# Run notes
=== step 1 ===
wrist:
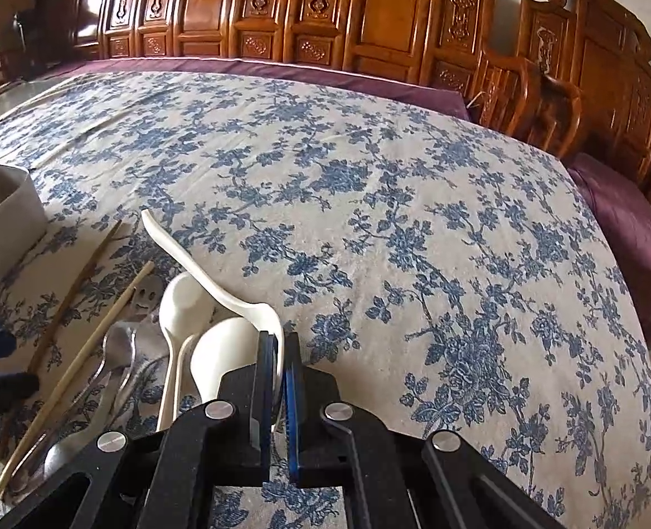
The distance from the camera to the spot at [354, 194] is 12.2 inches.
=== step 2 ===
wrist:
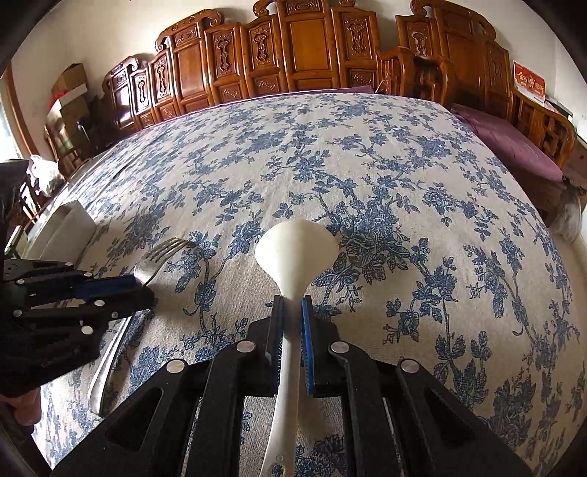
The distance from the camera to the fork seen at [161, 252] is 6.9 inches.
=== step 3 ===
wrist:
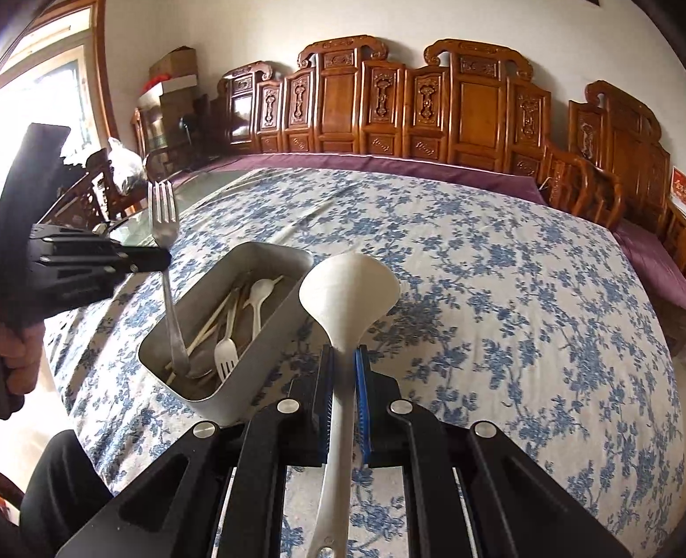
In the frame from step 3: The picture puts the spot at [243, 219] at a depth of 20.8 inches.
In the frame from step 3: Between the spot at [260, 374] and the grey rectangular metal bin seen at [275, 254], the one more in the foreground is the spot at [260, 374].
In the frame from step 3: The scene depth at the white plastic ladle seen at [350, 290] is 5.4 inches.
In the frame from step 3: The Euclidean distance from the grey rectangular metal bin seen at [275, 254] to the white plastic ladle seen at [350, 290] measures 8.9 inches.
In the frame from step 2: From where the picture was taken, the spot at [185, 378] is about 2.4 inches away.
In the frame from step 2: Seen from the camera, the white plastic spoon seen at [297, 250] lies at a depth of 5.4 inches.
